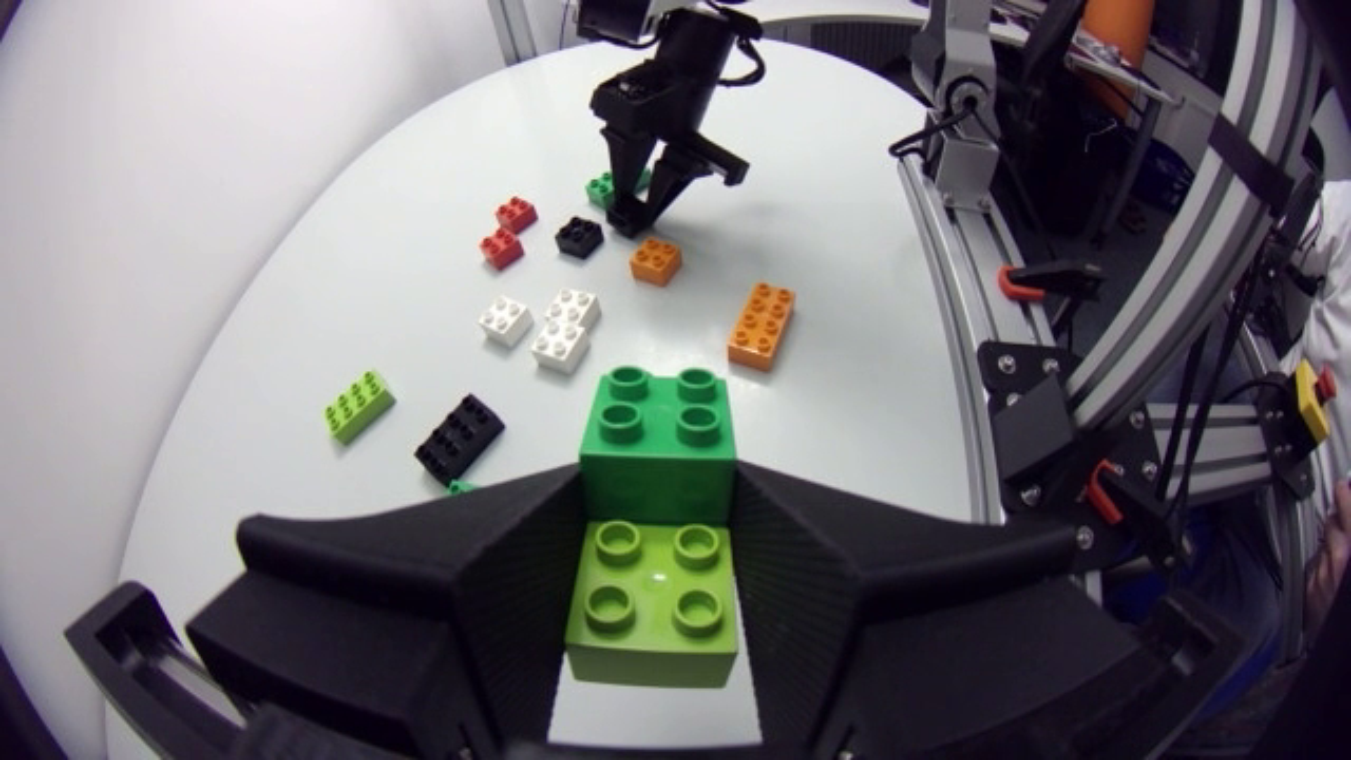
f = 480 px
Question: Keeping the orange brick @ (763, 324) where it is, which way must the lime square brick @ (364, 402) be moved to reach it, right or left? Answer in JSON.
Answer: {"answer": "right"}

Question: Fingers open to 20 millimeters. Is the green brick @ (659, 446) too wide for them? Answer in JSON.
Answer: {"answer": true}

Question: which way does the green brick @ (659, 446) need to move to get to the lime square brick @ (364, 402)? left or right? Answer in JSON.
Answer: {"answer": "left"}

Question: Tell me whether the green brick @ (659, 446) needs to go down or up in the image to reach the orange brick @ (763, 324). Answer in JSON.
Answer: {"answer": "up"}

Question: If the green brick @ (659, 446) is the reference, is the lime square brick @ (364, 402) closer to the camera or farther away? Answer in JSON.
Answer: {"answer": "farther"}

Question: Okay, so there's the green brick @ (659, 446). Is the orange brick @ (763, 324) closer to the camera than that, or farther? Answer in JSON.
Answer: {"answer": "farther"}

